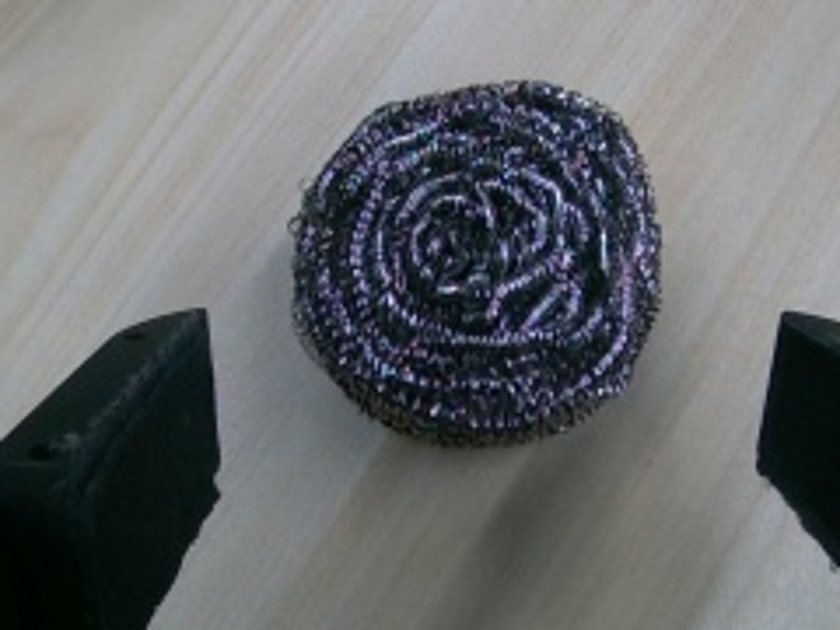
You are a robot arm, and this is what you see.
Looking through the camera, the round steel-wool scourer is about 0.107 meters away.
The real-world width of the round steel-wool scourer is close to 0.053 meters.
